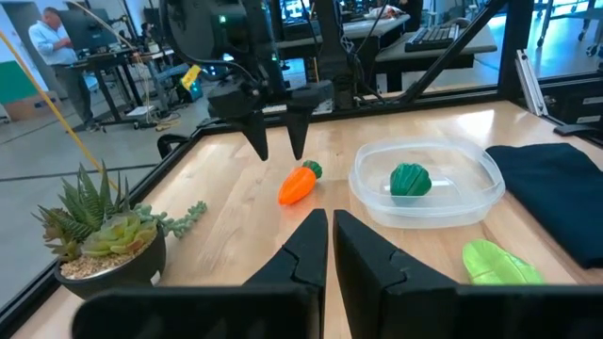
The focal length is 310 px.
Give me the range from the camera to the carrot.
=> 43.8 centimeters
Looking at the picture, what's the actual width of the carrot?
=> 3.7 centimeters
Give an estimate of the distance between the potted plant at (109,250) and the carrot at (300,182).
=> 24.1 centimeters
